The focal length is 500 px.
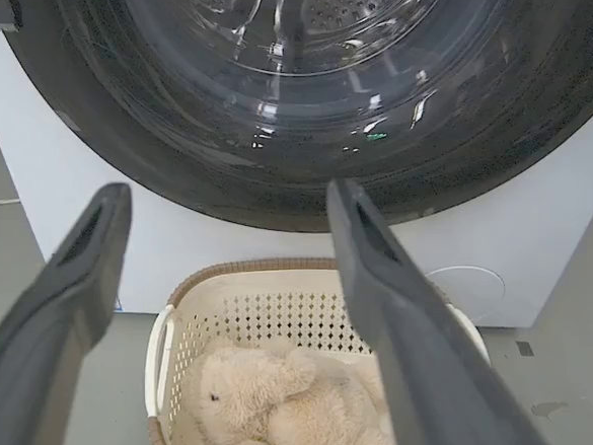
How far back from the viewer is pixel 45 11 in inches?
13.82

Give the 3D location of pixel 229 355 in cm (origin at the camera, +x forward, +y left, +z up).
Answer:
(52.1, 6.9, -13.5)

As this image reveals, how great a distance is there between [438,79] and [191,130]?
0.710 feet

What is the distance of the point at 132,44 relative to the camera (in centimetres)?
39.4

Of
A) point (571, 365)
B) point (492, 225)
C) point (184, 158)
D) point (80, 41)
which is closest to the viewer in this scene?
point (80, 41)

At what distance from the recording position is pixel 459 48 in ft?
1.362

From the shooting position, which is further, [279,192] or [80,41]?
[279,192]

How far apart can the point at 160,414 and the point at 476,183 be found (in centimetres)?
34.2

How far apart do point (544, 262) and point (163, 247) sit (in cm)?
42.3

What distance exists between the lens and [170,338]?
1.676ft

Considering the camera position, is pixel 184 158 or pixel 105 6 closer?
pixel 105 6

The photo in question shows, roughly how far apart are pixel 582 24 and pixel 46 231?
54.4 cm

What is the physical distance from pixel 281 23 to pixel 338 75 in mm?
71

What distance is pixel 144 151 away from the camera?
16.70 inches

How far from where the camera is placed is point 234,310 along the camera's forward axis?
588 mm

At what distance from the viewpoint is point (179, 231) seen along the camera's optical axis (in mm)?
546

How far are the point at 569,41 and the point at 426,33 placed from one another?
0.113 metres

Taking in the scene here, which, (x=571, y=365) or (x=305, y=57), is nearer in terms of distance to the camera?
(x=305, y=57)

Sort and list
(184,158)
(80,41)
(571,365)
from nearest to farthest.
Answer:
(80,41), (184,158), (571,365)

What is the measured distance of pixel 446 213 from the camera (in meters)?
0.527

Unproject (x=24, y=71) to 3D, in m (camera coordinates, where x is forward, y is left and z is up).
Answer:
(0.378, 0.224, 0.124)

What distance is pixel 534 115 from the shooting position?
395 mm

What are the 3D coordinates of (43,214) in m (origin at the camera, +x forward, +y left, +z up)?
(0.528, 0.281, 0.008)
